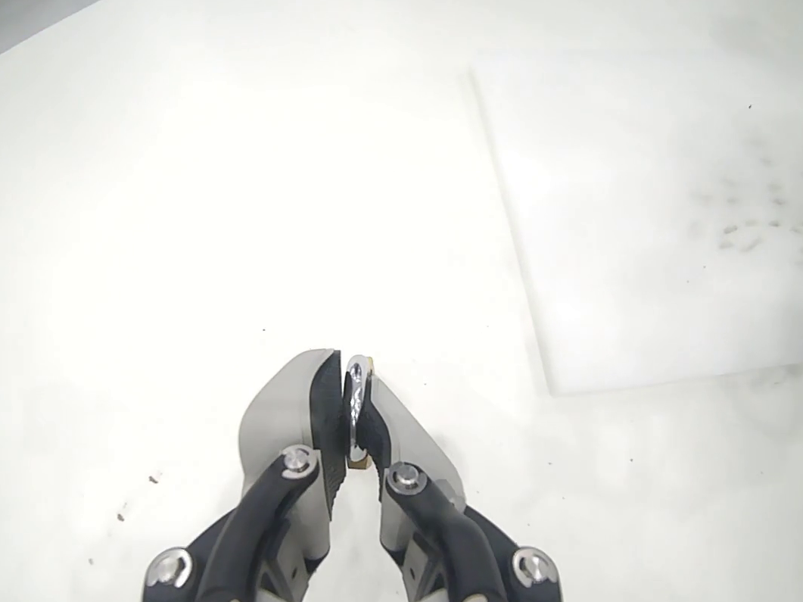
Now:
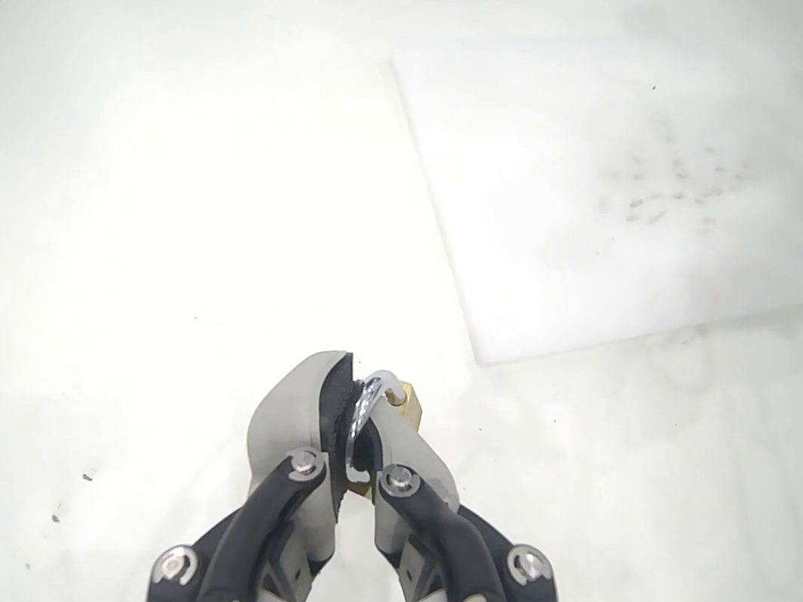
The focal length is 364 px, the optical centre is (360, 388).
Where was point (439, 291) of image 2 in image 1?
[513, 315]
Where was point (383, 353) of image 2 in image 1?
[450, 376]
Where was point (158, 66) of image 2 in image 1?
[238, 77]
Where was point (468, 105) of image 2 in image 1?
[551, 119]
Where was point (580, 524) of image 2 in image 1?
[649, 571]
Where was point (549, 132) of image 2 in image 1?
[638, 149]
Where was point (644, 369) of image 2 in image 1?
[731, 410]
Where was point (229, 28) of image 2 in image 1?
[309, 39]
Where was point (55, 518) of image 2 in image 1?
[120, 517]
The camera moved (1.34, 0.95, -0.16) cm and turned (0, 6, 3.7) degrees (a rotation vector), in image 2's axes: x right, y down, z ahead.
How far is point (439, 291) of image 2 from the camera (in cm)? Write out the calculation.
Match in image 1: (513, 315)
Lens distortion: small
Without the rotation = (513, 315) rotated by (0, -6, -3.7) degrees = (465, 309)
Shift in x = 465 − 439 = 26 px
Pixels from centre = 465 − 360 = 105 px
Depth = (focal length × move right − pixels from centre × move ahead) ÷ shift = (364 × 1.34 − 105 × (-0.16)) ÷ 26 = (487.76 − (-16.8)) ÷ 26 = 504.56 ÷ 26 = 19.4 cm
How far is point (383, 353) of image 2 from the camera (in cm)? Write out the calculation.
Match in image 1: (450, 376)
Lens distortion: small
Without the rotation = (450, 376) rotated by (0, -6, -3.7) degrees = (410, 372)
Shift in x = 410 − 383 = 27 px
Pixels from centre = 410 − 360 = 50 px
Depth = (focal length × move right − pixels from centre × move ahead) ÷ shift = (364 × 1.34 − 50 × (-0.16)) ÷ 27 = (487.76 − (-8)) ÷ 27 = 495.76 ÷ 27 = 18.4 cm
